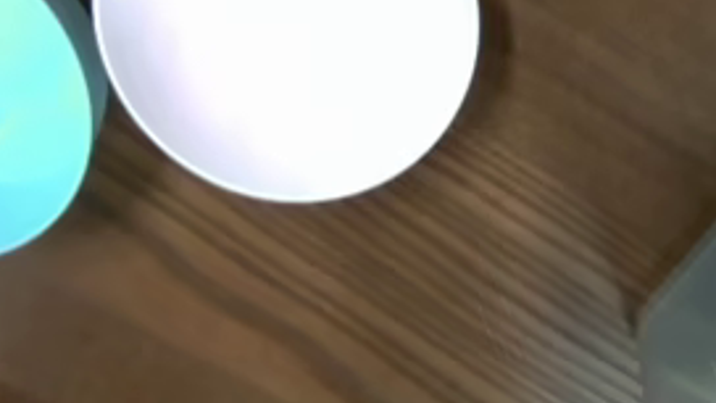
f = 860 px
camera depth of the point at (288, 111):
32 cm.
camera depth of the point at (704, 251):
33 cm.
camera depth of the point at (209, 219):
35 cm.
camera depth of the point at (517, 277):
35 cm.
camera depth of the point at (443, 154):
33 cm.
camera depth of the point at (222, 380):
38 cm.
